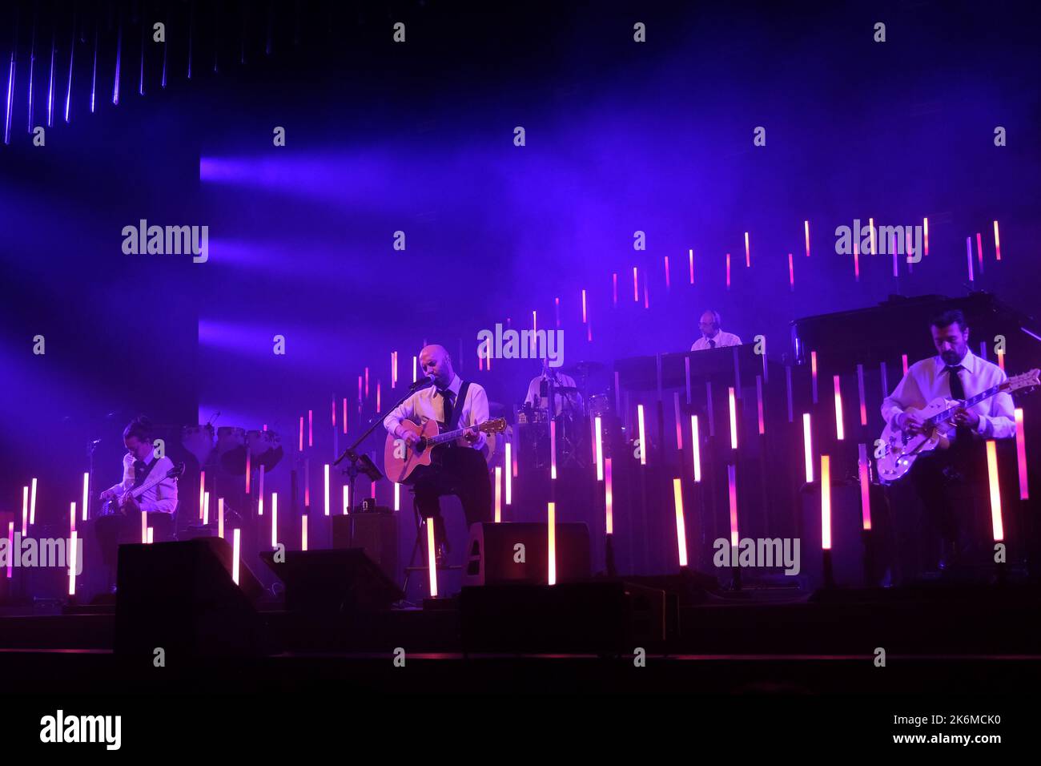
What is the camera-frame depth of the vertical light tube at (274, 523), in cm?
632.0
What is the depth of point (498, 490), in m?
5.680
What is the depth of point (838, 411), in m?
4.680
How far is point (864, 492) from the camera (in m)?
4.141
